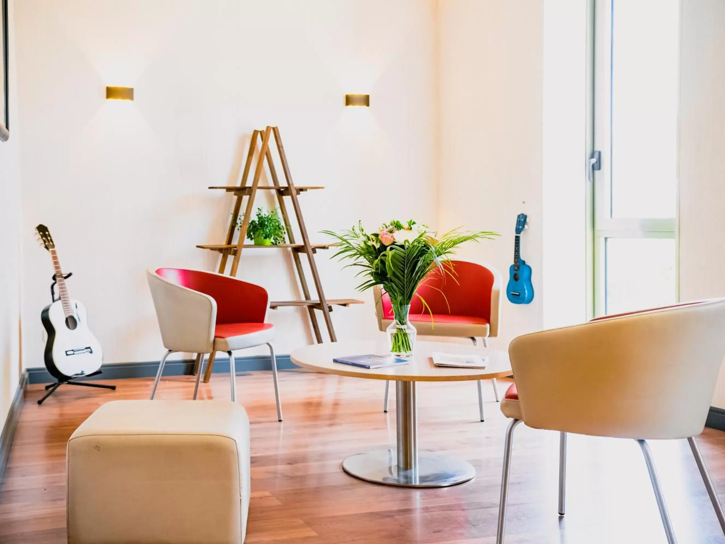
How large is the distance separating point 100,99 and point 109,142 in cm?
27

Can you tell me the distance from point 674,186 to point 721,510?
8.15ft

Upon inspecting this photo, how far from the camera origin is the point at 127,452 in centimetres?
226

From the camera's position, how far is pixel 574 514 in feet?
8.58

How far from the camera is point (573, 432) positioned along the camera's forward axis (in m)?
2.10

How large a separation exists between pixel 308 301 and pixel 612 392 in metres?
3.44

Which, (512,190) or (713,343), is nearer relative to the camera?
(713,343)

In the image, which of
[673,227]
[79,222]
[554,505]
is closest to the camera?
[554,505]

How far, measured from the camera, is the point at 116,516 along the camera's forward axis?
7.42 feet

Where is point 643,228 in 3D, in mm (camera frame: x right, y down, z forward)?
(1545, -242, 4448)

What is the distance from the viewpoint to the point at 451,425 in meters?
3.94

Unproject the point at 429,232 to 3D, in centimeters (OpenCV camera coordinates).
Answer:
(49, -29, 595)

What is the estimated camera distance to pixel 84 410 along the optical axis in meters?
4.29

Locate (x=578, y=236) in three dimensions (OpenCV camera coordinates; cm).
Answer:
(131, -21, 489)

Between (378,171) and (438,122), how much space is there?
0.61 metres

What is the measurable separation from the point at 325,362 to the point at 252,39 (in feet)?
10.7

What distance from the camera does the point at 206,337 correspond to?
154 inches

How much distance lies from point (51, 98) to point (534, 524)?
13.1 feet

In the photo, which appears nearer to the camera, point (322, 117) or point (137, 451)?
point (137, 451)

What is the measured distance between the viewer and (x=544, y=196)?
190 inches

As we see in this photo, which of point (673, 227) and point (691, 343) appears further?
point (673, 227)

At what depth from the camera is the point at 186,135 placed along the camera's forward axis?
5.34m

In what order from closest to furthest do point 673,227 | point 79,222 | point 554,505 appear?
point 554,505
point 673,227
point 79,222
